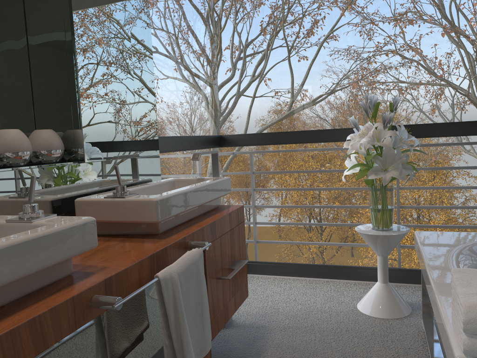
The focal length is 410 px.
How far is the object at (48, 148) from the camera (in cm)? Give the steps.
Opposite edges: (31, 145), (64, 145)
Real span: about 12.6 cm
Span in pixels = 64 - 31 = 33 px
Distance = focal length * real span / span in pixels = 410 * 12.6 / 33 = 156.5 cm
